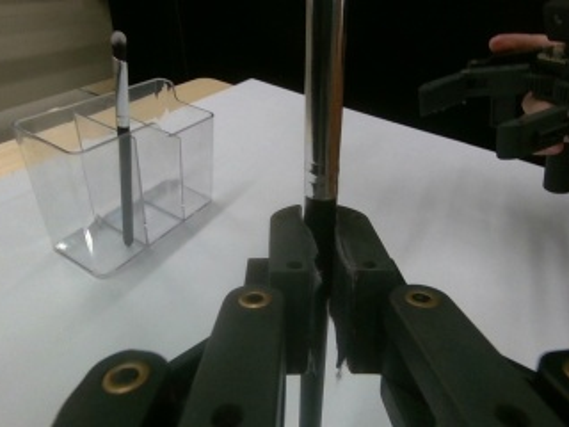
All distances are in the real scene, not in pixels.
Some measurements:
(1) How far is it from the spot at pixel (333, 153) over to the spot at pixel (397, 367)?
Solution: 4.6 centimeters
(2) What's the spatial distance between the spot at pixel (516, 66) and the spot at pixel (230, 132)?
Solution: 30.7 centimeters
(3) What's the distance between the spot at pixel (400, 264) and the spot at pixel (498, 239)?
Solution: 11.5 centimeters
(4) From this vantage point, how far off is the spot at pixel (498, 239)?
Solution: 36.3 centimeters
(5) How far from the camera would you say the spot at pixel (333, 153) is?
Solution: 8.7 centimeters
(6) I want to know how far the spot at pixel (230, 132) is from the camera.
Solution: 47.8 centimeters
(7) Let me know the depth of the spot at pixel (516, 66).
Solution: 29.0 centimeters
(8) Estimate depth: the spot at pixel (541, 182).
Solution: 46.5 centimeters
